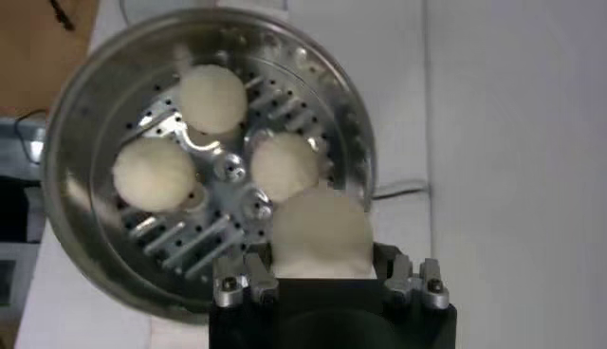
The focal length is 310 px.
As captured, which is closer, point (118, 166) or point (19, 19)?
point (118, 166)

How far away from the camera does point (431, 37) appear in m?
0.62

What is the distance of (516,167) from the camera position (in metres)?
0.39

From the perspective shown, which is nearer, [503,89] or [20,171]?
[503,89]

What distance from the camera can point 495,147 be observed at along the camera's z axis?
42.6cm

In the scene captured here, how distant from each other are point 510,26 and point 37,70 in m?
1.57

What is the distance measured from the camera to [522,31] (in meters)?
0.40

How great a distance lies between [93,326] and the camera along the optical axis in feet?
1.38

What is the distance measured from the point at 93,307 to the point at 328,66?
1.465 feet

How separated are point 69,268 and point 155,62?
0.32m

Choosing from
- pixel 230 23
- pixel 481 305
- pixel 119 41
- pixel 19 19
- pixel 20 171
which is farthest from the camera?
pixel 19 19

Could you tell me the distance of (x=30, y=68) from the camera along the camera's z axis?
121.0cm

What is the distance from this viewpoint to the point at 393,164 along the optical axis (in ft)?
1.83

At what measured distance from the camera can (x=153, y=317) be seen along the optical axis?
0.803 ft

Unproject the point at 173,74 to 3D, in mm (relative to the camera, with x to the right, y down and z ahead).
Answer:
(-157, -119, 363)

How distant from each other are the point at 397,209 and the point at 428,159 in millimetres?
113

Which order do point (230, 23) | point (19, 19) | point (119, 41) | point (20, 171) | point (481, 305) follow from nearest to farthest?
point (119, 41), point (230, 23), point (481, 305), point (20, 171), point (19, 19)

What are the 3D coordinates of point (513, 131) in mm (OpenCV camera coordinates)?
(267, -57, 398)

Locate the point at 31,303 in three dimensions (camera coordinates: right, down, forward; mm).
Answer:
(-370, 172, 415)

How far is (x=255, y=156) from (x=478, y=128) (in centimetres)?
34.1

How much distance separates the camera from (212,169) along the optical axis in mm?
349

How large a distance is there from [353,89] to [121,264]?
0.29 metres

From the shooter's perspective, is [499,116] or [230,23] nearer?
[230,23]
